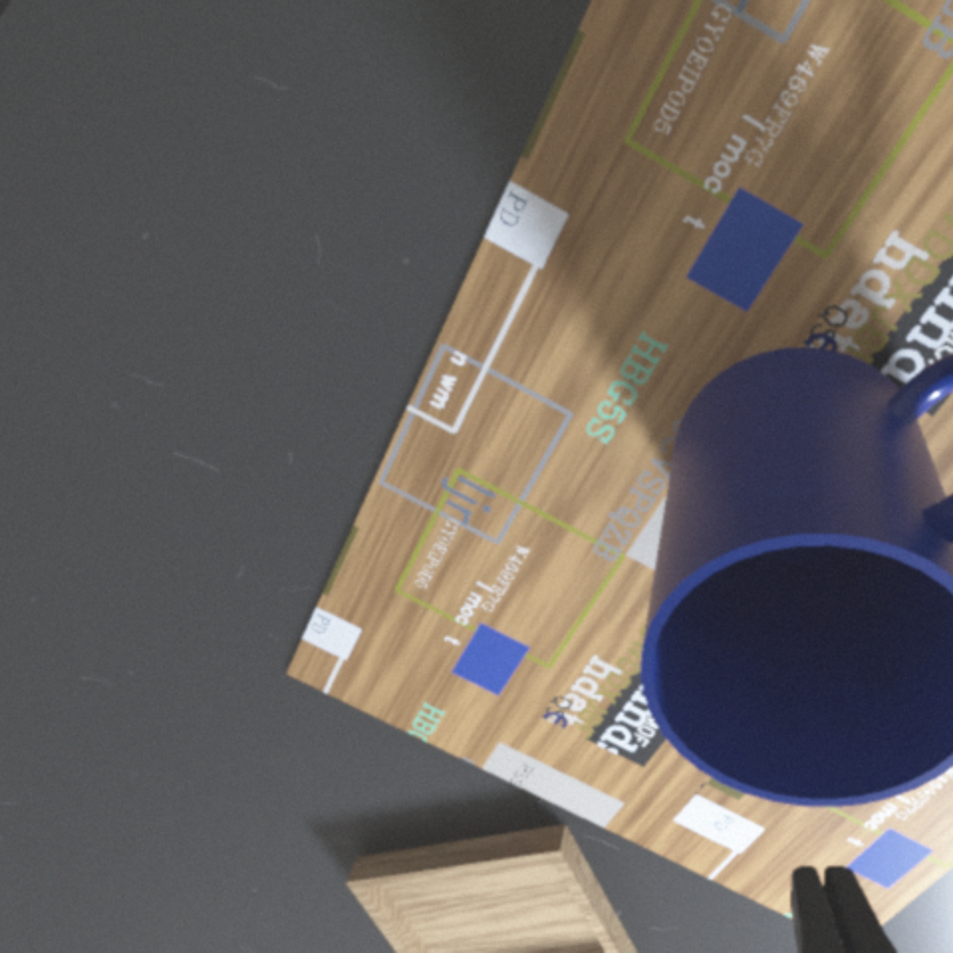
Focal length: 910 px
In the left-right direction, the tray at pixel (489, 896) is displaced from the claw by 80mm left.
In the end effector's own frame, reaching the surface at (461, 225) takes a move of 71mm left, 75mm up and 208mm forward.
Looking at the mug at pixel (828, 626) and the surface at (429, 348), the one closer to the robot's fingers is the mug at pixel (828, 626).
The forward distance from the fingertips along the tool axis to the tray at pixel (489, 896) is 280mm.
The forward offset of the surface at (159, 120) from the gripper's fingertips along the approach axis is 215mm.
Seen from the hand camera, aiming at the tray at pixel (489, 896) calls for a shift down.
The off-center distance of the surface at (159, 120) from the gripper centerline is 167mm left.
